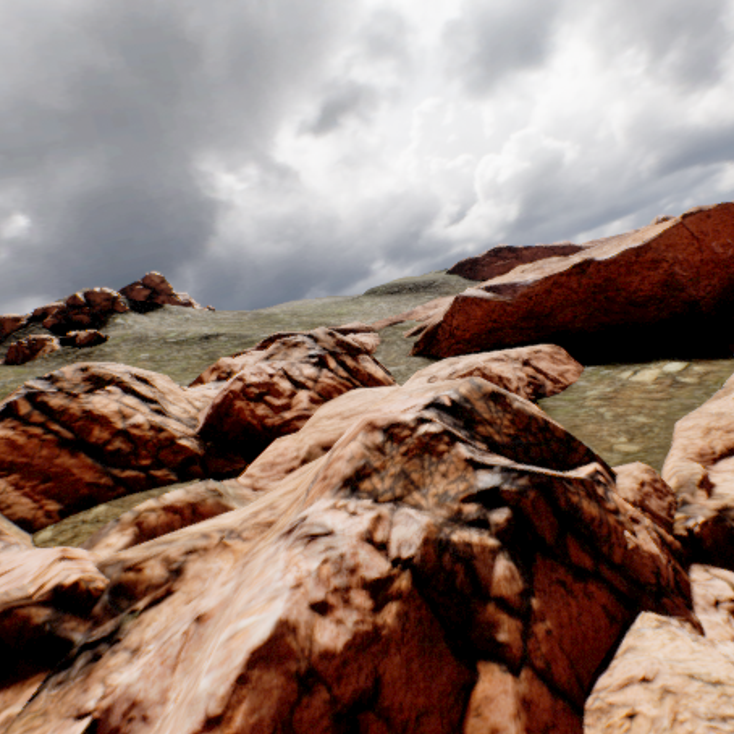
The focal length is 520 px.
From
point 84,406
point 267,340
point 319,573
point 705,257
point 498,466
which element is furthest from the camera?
point 267,340

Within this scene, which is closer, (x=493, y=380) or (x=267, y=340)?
(x=493, y=380)

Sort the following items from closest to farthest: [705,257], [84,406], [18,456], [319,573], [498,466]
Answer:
[319,573] → [498,466] → [18,456] → [84,406] → [705,257]

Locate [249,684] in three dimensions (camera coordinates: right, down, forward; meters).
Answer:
(-1.77, 4.86, 8.25)

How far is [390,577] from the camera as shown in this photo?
10.7m

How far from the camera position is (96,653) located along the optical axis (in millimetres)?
14414

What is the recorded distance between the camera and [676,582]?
13117mm

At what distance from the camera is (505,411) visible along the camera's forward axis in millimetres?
16411

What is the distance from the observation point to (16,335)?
256ft

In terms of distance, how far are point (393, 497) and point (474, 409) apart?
14.8ft

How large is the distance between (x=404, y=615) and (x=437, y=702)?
147cm

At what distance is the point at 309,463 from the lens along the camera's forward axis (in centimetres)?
2608

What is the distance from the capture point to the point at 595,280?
140ft

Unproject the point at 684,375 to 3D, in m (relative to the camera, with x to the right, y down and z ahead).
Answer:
(20.09, 0.56, 31.73)

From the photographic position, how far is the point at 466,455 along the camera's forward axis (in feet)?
43.9

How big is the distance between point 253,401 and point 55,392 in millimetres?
11155

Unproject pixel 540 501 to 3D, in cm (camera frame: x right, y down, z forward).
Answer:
(415, 319, 1222)

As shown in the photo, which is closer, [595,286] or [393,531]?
[393,531]

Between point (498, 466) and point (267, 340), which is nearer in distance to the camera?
point (498, 466)

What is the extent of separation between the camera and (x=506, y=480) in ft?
41.2

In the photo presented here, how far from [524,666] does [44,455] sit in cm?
2727

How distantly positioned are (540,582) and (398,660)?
11.6ft

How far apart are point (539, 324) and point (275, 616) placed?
41157 mm
